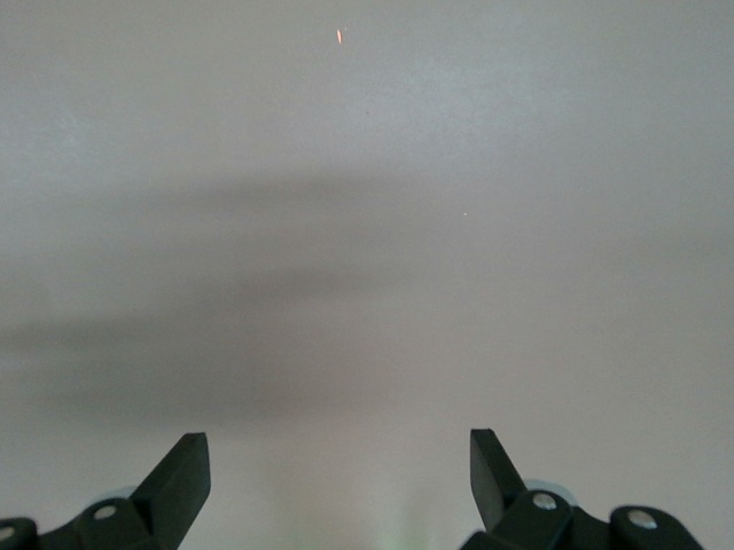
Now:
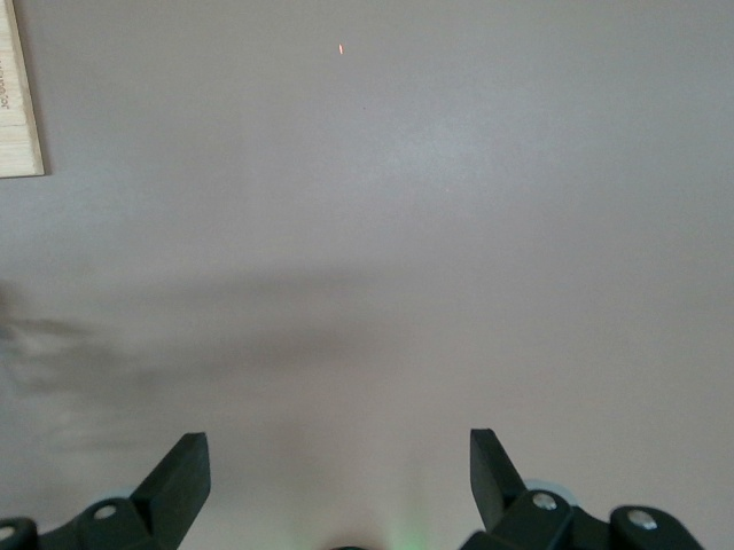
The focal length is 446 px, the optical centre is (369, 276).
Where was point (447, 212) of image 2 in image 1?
[463, 241]
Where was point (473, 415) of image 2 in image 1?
hidden
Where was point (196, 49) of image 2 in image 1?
[154, 35]
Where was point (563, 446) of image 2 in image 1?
[577, 489]
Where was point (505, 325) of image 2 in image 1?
[522, 367]
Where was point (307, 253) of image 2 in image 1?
[297, 286]
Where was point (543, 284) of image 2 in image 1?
[569, 323]
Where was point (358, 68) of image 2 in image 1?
[359, 63]
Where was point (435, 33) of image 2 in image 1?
[457, 19]
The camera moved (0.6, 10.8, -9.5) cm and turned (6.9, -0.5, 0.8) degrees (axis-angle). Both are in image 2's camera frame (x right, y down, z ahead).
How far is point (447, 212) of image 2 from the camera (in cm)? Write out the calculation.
Same point in image 1: (463, 241)
Lens distortion: small
With the camera's turn undone = (463, 241) rotated by (-6.9, 0.5, -0.8) degrees = (467, 293)
Parallax in y = 293 − 212 = 81 px
Pixels from centre = 293 − 276 = 17 px
Depth = (focal length × move down − pixels from centre × move ahead) ÷ parallax = (446 × 10.8 − 17 × (-9.5)) ÷ 81 = (4816.8 − (-161.5)) ÷ 81 = 4978.3 ÷ 81 = 61.5 cm
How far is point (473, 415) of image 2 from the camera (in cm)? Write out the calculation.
Same point in image 1: hidden, so can't triangulate
Estimated depth ≈ 65.7 cm
